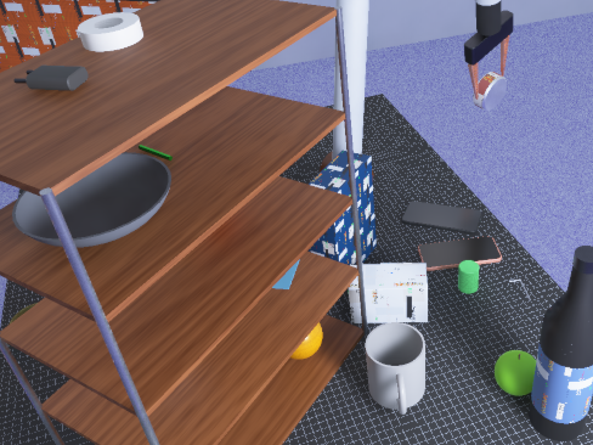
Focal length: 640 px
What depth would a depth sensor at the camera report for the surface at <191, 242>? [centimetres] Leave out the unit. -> 63.2
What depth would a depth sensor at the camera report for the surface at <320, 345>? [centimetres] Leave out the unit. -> 100.6
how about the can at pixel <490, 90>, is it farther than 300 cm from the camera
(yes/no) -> No.
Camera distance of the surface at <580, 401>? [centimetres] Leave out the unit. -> 79.9
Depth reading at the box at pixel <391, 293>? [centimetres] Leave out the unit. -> 102.2
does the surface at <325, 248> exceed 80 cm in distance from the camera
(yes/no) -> Yes.
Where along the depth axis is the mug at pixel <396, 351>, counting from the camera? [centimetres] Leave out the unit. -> 97.3
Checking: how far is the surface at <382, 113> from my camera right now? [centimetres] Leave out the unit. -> 164.7
